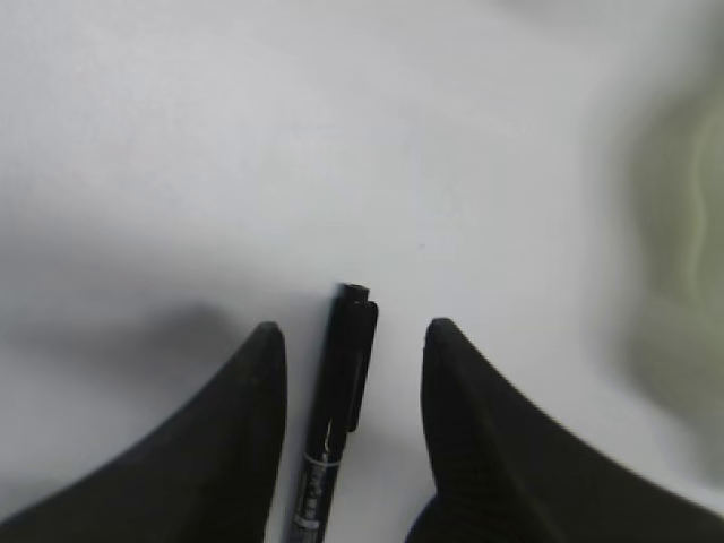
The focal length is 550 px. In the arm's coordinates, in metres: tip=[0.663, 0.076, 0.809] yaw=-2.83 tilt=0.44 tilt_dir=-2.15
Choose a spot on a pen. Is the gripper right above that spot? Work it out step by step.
Pen: at (337, 408)
Spot straight below the gripper: (308, 321)
Error right in the picture ≈ 0.004 m
Error up in the picture ≈ -0.022 m
Picture right, in the arm's axes = (cos(yaw), sin(yaw)) = (cos(-2.83), sin(-2.83)) = (-0.952, -0.307)
Picture up, in the arm's axes = (-sin(yaw), cos(yaw)) = (0.307, -0.952)
Move = error right * picture right + error up * picture up = 0.004 * (-0.952, -0.307) + (-0.022) * (0.307, -0.952) = (-0.011, 0.020) m
New position = tip + move = (0.663, 0.076) + (-0.011, 0.020) = (0.652, 0.096) m
Length of the move = sqrt((-0.011)^2 + 0.020^2) = 0.023 m
Lined up (within 0.02 m)? 0.023 >= 0.02, so no
